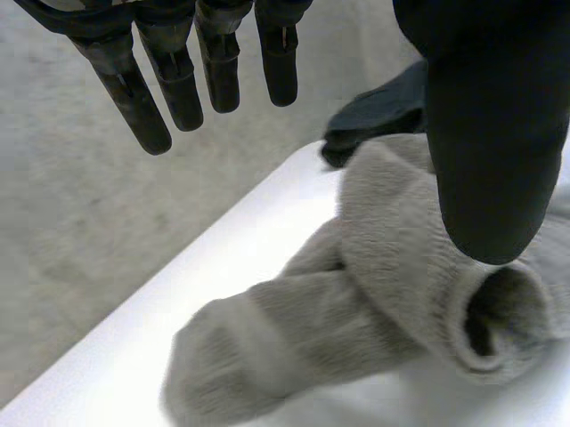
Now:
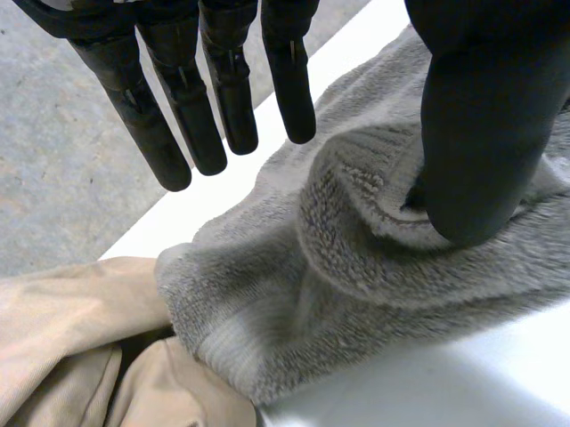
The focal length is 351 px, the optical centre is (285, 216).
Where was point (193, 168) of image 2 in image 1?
[48, 369]
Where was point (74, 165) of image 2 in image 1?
out of view
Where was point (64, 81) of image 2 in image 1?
out of view
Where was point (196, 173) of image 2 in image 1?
[48, 379]
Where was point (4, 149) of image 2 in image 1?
out of view
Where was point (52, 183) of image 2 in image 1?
out of view
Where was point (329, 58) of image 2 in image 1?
[217, 243]
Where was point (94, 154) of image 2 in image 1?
out of view
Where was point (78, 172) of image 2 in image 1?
out of view
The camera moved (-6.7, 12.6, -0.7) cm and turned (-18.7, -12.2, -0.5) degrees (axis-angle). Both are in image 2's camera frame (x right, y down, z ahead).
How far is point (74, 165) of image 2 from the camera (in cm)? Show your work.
In image 1: out of view, so can't triangulate
Depth ≈ 55.4 cm
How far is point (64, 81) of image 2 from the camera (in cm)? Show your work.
In image 1: out of view, so can't triangulate
Depth ≈ 52.8 cm
